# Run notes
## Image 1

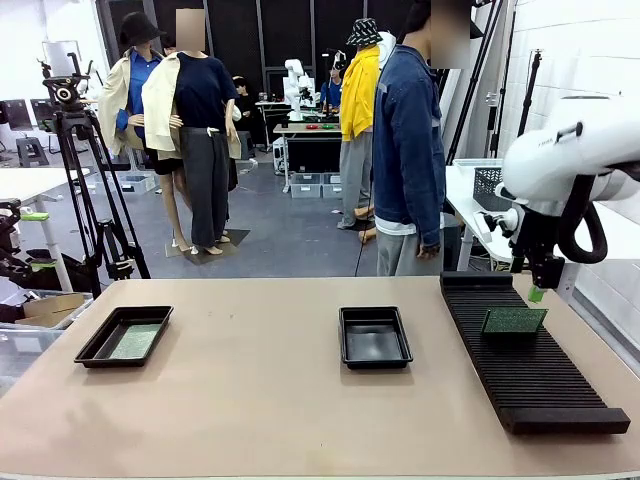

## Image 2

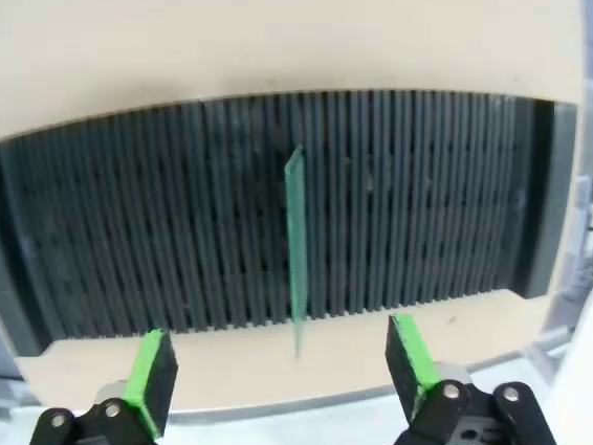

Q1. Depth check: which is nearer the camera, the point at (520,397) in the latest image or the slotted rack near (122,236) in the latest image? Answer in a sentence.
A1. Of the two, the point at (520,397) in the latest image and the slotted rack near (122,236) in the latest image, the one nearest the camera is the point at (520,397) in the latest image.

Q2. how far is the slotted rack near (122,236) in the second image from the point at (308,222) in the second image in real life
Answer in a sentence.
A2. Taking depth into account, the point at (308,222) in the second image and the slotted rack near (122,236) in the second image are 135 mm apart.

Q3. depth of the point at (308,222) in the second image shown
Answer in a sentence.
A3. The range from the camera to the point at (308,222) in the second image shown is 268 mm.

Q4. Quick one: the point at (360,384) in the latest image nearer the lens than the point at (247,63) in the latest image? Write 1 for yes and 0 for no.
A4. 0

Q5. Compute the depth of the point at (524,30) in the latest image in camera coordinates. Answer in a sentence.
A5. The distance between the lens and the point at (524,30) in the latest image is 255 mm.

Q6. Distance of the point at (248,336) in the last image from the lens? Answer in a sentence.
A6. In camera coordinates, the point at (248,336) in the last image has a depth of 318 mm.

